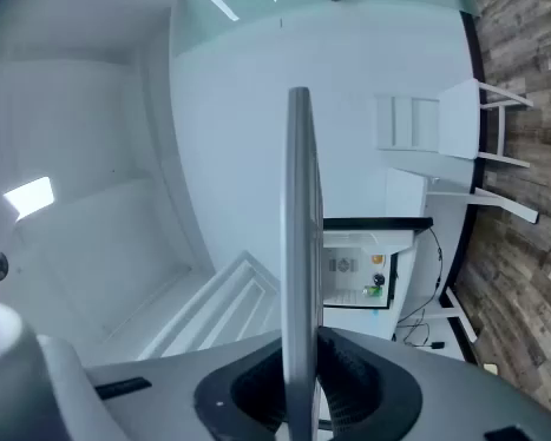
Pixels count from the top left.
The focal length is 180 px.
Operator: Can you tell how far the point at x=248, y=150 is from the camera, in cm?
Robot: 131.3 centimeters or so.
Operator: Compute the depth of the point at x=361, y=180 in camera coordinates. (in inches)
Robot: Somewhere near 42.1 inches.
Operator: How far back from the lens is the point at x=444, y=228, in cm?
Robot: It's roughly 92.7 centimeters from the lens.
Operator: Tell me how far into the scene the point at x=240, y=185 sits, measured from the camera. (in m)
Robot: 1.442 meters or so.
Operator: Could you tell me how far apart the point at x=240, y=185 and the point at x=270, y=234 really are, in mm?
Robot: roughly 461 millimeters
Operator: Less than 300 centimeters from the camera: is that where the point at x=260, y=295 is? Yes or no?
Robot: Yes
